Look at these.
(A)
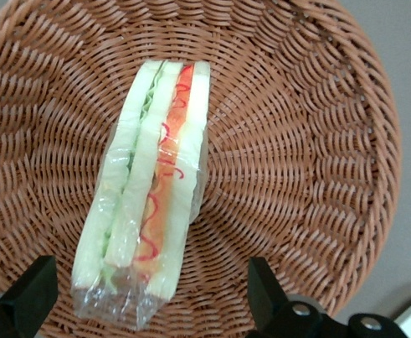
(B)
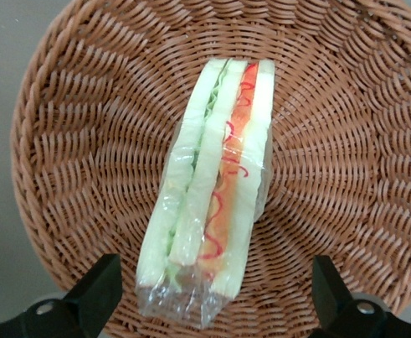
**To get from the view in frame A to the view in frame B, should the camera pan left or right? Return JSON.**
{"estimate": "left"}

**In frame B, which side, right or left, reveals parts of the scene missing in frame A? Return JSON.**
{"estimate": "left"}

